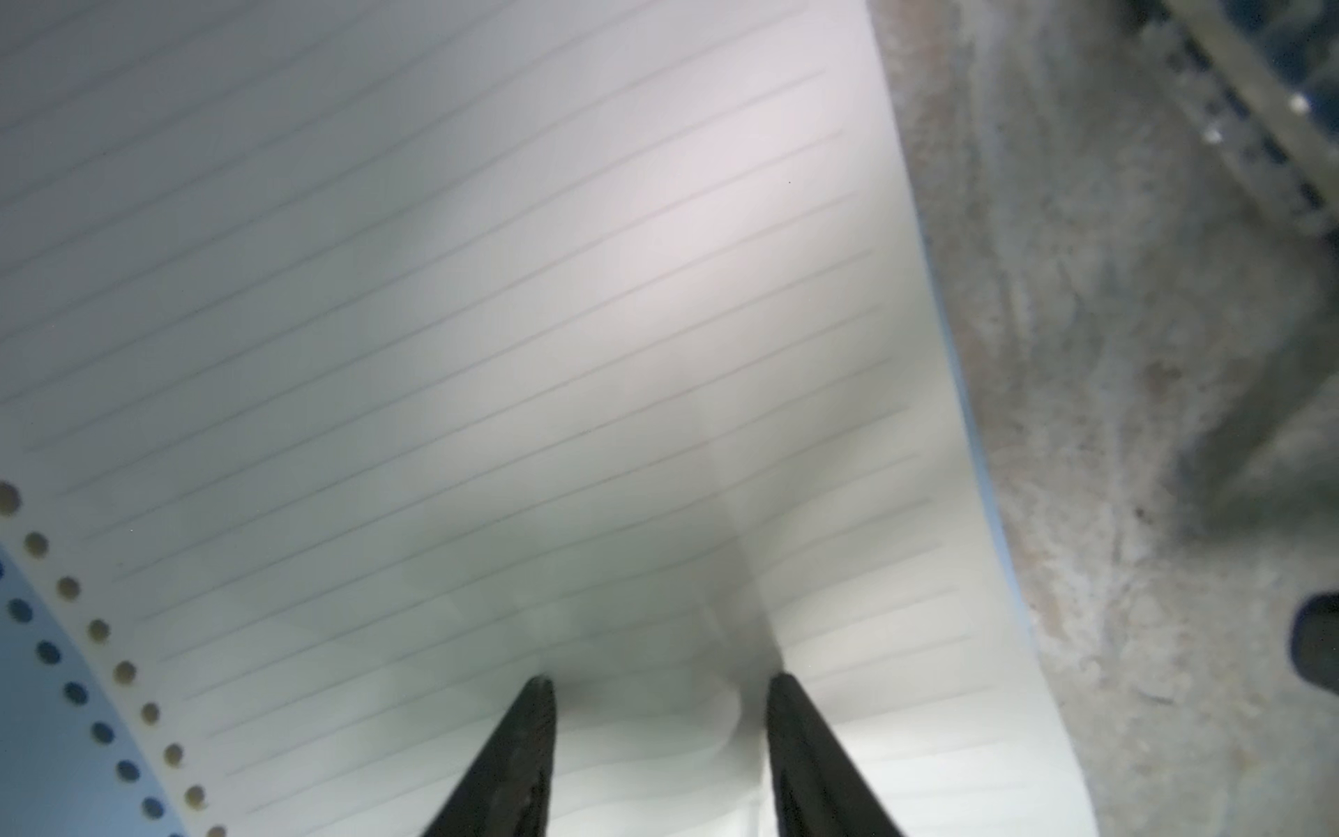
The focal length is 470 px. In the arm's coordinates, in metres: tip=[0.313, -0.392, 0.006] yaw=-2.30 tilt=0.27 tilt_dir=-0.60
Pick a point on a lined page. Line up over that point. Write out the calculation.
Lined page: pixel (476, 379)
Spot straight below the gripper: (662, 690)
Gap right in the picture ≈ -0.033 m
Gap up in the picture ≈ 0.059 m
Picture right, in the arm's axes = (cos(yaw), sin(yaw)) = (cos(-2.30), sin(-2.30)) = (-0.666, -0.746)
Picture up, in the arm's axes = (-sin(yaw), cos(yaw)) = (0.746, -0.666)
Move = gap right * picture right + gap up * picture up = -0.033 * (-0.666, -0.746) + 0.059 * (0.746, -0.666) = (0.066, -0.015) m
Target = tip + move = (0.313, -0.392) + (0.066, -0.015) = (0.379, -0.407) m
Distance to move = sqrt(0.066^2 + (-0.015)^2) = 0.068 m
Lined up before moving (within 0.02 m)? 0.068 >= 0.02, so no
